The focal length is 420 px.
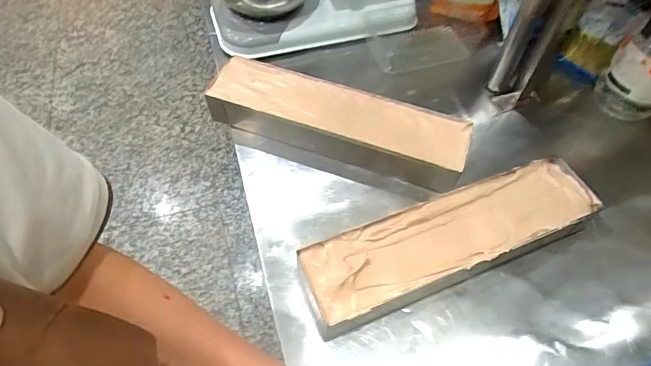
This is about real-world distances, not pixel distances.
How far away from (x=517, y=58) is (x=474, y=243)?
38.0 centimetres

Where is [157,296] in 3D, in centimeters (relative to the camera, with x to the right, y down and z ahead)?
(-13.1, 8.8, 32.8)

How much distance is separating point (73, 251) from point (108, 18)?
7.566 feet

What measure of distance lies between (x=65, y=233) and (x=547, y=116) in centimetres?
84.0

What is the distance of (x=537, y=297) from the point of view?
552 millimetres

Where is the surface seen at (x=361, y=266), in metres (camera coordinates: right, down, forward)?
(0.043, 0.101, 0.507)

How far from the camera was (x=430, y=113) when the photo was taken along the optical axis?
2.111 ft

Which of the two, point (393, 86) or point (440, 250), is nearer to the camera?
point (440, 250)

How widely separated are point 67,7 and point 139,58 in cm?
66.7

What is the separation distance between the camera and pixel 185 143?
1.73 meters

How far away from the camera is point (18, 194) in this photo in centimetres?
23.1

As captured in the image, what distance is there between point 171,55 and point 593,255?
2035mm

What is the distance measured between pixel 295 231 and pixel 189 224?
1.02 meters

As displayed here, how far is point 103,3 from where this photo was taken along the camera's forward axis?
2412mm

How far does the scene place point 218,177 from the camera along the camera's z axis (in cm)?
163.7

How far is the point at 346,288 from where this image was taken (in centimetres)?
49.1

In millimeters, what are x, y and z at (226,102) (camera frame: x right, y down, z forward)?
(-154, -125, 654)

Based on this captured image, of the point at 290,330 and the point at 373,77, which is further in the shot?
the point at 373,77

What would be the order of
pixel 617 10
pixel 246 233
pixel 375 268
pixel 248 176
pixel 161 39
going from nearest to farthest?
pixel 375 268
pixel 248 176
pixel 617 10
pixel 246 233
pixel 161 39

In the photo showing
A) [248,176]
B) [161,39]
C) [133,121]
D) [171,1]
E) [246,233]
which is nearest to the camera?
[248,176]

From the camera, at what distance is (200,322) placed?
1.095 ft

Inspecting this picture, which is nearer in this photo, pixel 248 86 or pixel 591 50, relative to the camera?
pixel 248 86

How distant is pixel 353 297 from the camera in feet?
1.59
